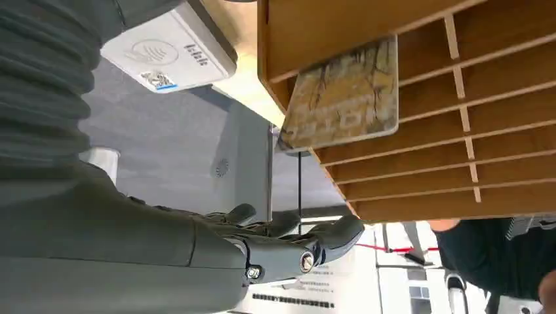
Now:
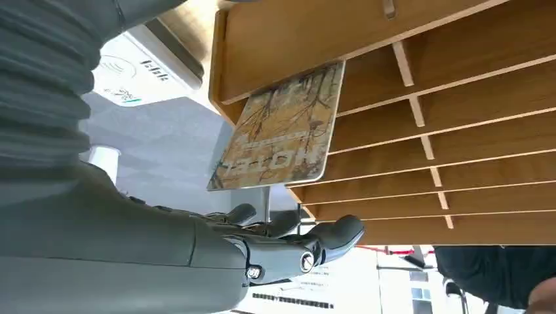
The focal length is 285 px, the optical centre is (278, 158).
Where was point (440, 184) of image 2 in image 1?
[473, 156]
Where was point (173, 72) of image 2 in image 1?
[213, 56]
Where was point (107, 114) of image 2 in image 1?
[108, 114]
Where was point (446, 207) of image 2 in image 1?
[475, 180]
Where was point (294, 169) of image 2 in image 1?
[366, 126]
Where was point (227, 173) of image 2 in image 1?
[293, 136]
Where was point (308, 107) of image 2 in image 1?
[367, 76]
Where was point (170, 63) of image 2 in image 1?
[212, 47]
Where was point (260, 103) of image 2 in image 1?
[313, 77]
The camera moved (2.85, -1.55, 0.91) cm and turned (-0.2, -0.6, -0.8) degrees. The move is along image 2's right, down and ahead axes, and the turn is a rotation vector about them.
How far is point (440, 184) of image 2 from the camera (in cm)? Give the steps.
Same point in image 1: (473, 156)
Lens distortion: small
With the camera's turn undone = (473, 156) rotated by (0.2, 0.6, 0.8) degrees = (477, 158)
Disparity in x = 477 - 440 = 37 px
Pixels from centre = 477 - 278 = 199 px
Depth = (focal length * move right - pixels from centre * move ahead) / disparity = (285 * 2.85 - 199 * 0.91) / 37 = (812.25 - 181.09) / 37 = 631.16 / 37 = 17.1 cm
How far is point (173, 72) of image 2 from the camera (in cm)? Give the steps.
Same point in image 1: (213, 56)
Lens distortion: small
With the camera's turn undone = (213, 56) rotated by (0.2, 0.6, 0.8) degrees = (217, 54)
Disparity in x = 217 - 173 = 44 px
Pixels from centre = 217 - 278 = -61 px
Depth = (focal length * move right - pixels from centre * move ahead) / disparity = (285 * 2.85 - (-61) * 0.91) / 44 = (812.25 - (-55.51)) / 44 = 867.76 / 44 = 19.7 cm
